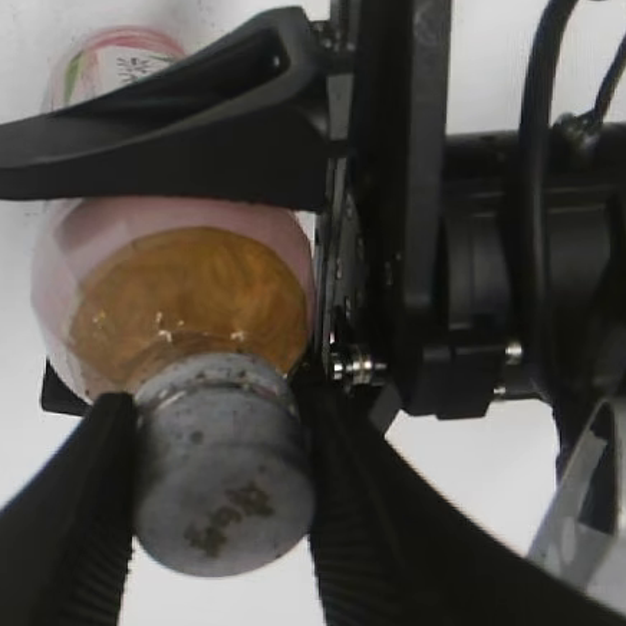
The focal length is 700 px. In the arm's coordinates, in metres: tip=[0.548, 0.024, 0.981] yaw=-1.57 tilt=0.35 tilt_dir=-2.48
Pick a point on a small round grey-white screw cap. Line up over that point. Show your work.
Small round grey-white screw cap: pixel (218, 481)
Where the gripper would land: (226, 452)
Gap right in the picture ~ -0.005 m
Gap up in the picture ~ 0.012 m (measured parallel to the ground, though from here the point appears below the landing spot)
Picture right, in the arm's axes = (cos(yaw), sin(yaw)) = (cos(-1.57), sin(-1.57)) = (0.001, -1.000)
Picture up, in the arm's axes = (-sin(yaw), cos(yaw)) = (1.000, 0.001)
Move = gap right * picture right + gap up * picture up = -0.005 * (0.001, -1.000) + 0.012 * (1.000, 0.001) = (0.012, 0.005) m
New position = tip + move = (0.548, 0.024) + (0.012, 0.005) = (0.560, 0.029) m
Distance to move = sqrt(0.012**2 + 0.005**2) = 0.013 m
Lined up before the move (within 0.02 m)? 0.013 < 0.02, so yes
